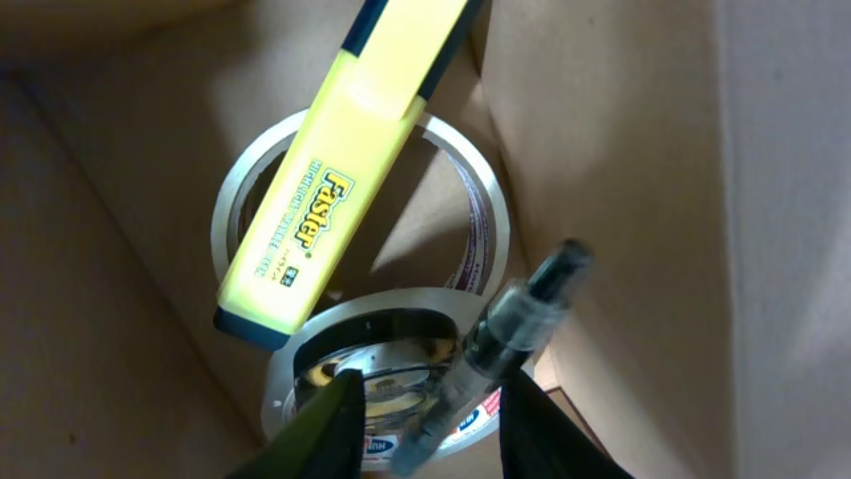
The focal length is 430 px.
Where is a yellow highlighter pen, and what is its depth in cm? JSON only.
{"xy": [406, 35], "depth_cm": 9.5}
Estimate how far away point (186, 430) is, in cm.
13.5
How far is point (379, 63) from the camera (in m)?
0.097
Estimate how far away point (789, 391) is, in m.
0.077
